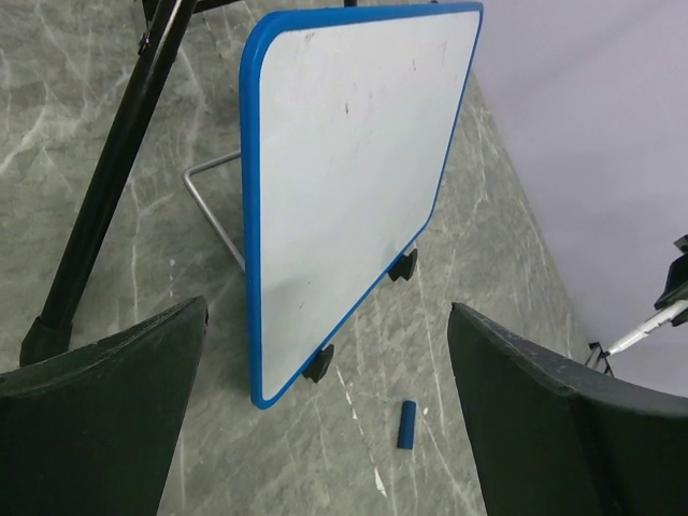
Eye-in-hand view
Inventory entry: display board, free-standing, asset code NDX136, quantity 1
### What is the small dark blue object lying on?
On the veined grey floor

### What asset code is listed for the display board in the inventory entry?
The asset code listed is NDX136.

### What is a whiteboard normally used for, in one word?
Writing

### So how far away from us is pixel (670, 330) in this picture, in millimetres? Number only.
721

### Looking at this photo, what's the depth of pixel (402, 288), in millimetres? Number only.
427

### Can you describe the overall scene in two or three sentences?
A white board with a blue frame stands on a grey, marble-patterned floor, propped up by a bent metal support and small black feet. A black pole rises on the left, a small dark blue object lies on the floor, and a pale wall is on the right. Two dark gripper fingers reach in from the bottom corners.

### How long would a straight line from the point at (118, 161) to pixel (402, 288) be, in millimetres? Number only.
301

